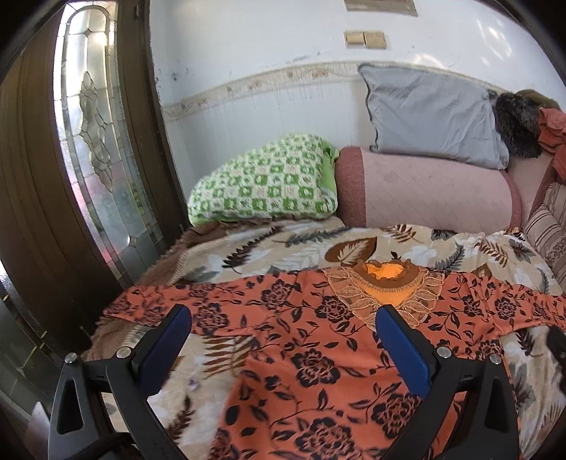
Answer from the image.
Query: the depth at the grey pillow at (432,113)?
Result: 54.2 cm
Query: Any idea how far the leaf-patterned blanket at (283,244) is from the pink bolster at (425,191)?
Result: 48.5 cm
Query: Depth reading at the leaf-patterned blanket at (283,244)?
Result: 60.0 cm
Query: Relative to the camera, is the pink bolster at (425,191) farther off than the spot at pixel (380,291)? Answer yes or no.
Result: Yes
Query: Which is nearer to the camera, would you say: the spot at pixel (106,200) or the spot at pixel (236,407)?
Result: The spot at pixel (236,407)
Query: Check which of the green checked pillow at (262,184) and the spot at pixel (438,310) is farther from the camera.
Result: The green checked pillow at (262,184)
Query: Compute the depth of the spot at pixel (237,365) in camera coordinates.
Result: 30.1 cm
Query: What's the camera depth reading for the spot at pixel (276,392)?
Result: 26.0 cm
